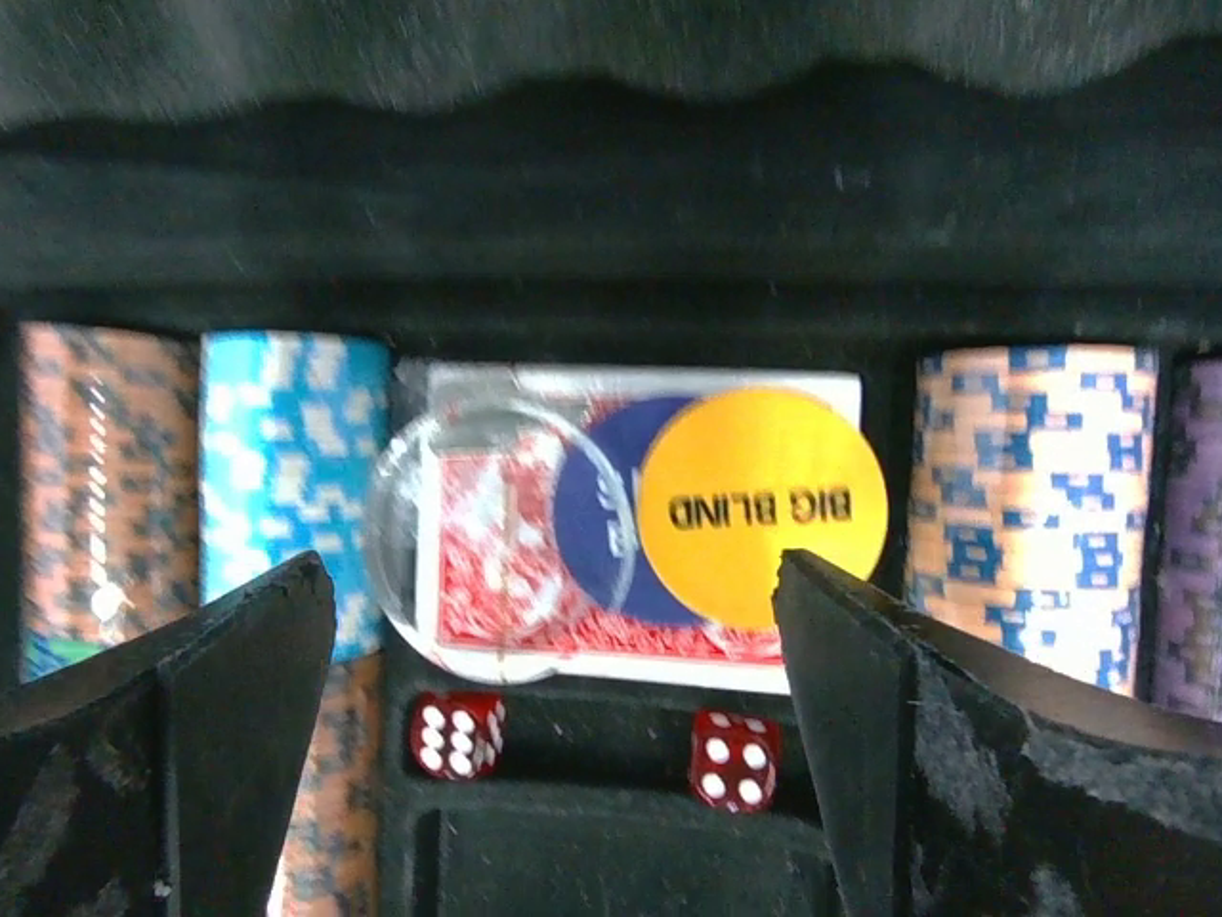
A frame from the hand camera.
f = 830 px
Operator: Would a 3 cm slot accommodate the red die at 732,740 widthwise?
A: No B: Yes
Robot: B: Yes
